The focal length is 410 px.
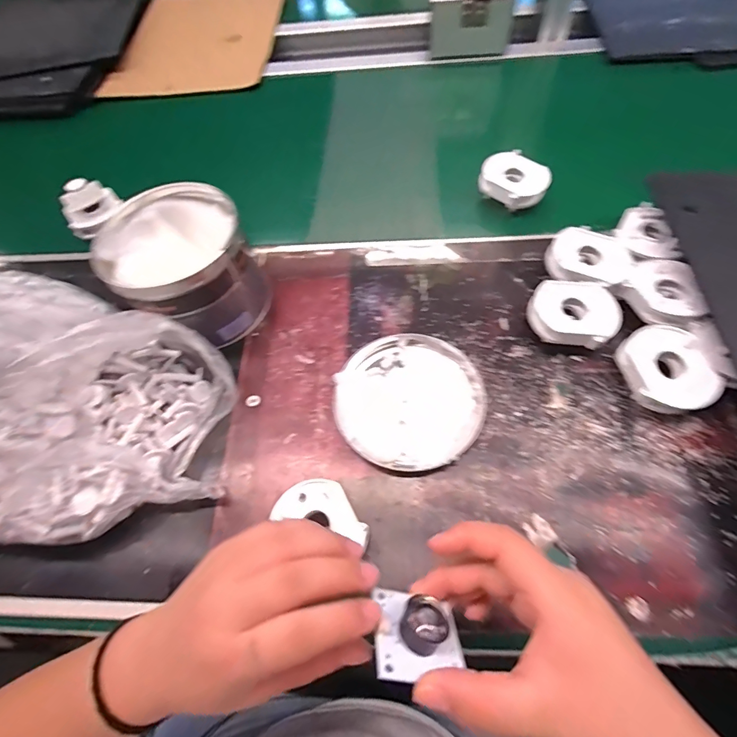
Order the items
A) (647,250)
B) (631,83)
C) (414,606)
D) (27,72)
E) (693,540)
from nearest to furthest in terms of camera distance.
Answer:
(414,606)
(693,540)
(647,250)
(631,83)
(27,72)

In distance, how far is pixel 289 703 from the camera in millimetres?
408

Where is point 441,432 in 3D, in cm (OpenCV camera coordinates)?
(6.3, 5.5, 35.2)

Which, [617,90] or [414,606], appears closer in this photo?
[414,606]

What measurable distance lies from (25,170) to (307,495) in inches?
40.91

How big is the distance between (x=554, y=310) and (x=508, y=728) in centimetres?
30.5

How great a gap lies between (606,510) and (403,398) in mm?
182

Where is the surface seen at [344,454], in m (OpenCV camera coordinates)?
(-0.021, 0.074, 0.353)

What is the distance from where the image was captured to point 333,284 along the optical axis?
446 mm

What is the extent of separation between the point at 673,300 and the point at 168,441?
1.516ft

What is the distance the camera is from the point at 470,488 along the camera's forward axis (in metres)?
0.328

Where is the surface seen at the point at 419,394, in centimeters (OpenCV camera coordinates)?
(4.7, 2.4, 37.5)

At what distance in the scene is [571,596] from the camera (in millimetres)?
178

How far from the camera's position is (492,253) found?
44.9 centimetres

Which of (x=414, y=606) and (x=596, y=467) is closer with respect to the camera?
(x=414, y=606)

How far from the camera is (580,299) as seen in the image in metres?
0.369

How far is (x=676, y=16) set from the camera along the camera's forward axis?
0.636 meters

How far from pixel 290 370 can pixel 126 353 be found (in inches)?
5.79

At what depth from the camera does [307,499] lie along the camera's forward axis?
12.33 inches

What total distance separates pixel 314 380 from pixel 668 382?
0.303 meters

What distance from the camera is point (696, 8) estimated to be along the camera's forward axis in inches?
25.35

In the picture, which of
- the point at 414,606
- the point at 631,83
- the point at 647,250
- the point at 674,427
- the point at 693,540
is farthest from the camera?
the point at 631,83

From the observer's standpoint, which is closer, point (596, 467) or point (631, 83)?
point (596, 467)
